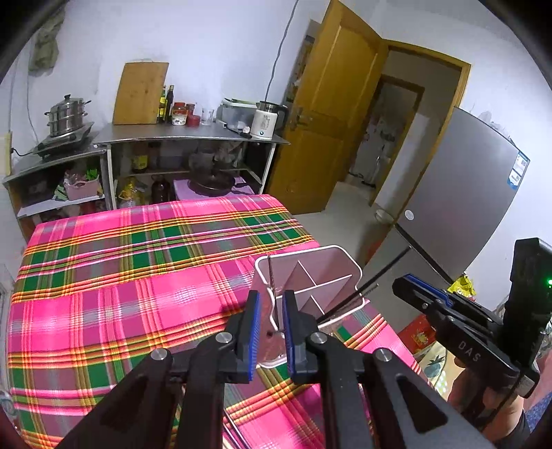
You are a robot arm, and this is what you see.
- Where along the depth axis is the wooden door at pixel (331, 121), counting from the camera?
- Approximately 148.0 cm.
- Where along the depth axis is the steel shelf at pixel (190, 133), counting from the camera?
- Approximately 101.4 cm.
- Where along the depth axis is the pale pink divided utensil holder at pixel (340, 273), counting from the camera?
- Approximately 31.9 cm.
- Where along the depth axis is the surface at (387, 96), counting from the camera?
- Approximately 251.8 cm.
